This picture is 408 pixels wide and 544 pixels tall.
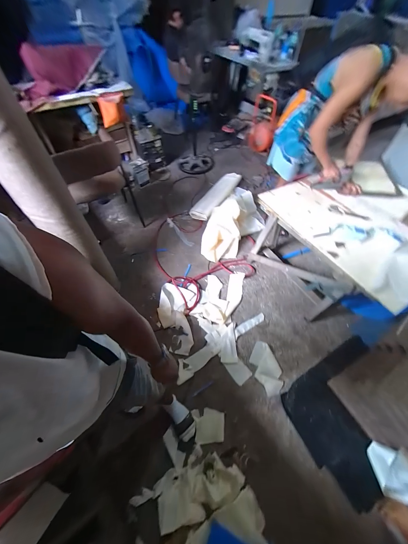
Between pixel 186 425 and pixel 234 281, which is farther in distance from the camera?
pixel 234 281

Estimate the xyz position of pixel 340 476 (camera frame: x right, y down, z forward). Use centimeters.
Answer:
(68.5, 102.9, 91.4)

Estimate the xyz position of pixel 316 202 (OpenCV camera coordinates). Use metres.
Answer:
(0.700, -0.423, 1.240)

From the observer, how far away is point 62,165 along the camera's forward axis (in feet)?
3.79

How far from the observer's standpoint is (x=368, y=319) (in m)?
1.24

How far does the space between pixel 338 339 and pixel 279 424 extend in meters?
0.69

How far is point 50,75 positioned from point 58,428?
2166 millimetres

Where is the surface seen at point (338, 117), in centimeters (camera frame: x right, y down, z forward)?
(75.6, -85.4, 115.0)

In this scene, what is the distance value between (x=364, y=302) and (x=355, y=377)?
49.0 centimetres

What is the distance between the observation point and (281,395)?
1087 millimetres

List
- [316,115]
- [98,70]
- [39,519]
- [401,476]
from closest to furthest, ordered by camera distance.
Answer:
[39,519], [401,476], [316,115], [98,70]

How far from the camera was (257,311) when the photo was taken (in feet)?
4.62

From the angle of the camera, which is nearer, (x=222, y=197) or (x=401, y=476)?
(x=401, y=476)

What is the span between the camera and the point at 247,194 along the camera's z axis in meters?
2.04

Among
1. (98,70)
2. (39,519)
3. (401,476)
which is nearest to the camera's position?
(39,519)

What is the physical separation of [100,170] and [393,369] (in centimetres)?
200.0

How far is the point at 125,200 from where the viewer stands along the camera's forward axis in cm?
205.7

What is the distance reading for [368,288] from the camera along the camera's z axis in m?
0.93

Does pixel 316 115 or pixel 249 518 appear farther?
pixel 316 115

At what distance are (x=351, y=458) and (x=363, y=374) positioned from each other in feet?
1.38

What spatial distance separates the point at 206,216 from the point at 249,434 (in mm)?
1655

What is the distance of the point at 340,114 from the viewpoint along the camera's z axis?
112.8 centimetres

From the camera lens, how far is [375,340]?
117.9 centimetres
